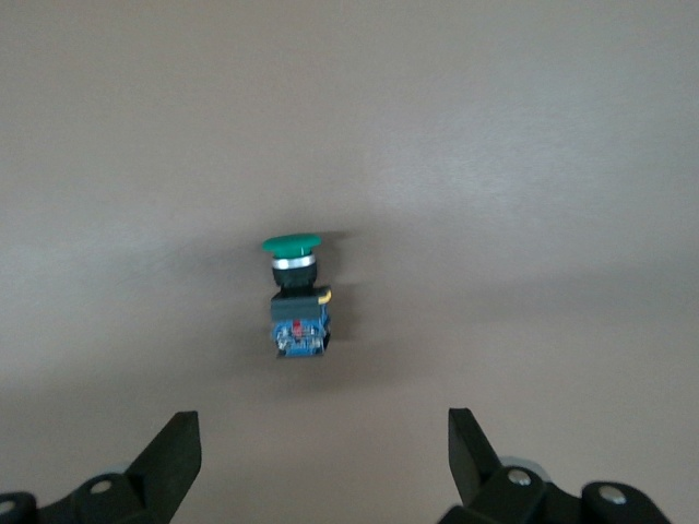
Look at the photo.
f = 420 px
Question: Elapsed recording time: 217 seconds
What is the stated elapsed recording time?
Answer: 217 seconds

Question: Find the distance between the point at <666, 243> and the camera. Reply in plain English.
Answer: I'd estimate 27.5 cm.

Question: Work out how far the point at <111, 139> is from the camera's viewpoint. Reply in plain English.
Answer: Roughly 30.5 cm.

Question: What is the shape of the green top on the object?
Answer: Round and flattened, like a mushroom cap

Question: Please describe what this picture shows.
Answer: The picture shows a small component with a green top, a black middle and a blue base on a plain greyish surface, with two dark gripper fingers visible at the lower edge.

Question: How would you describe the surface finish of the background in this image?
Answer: The surface is plain and slightly glossy, with soft, blurred reflections and shadows.

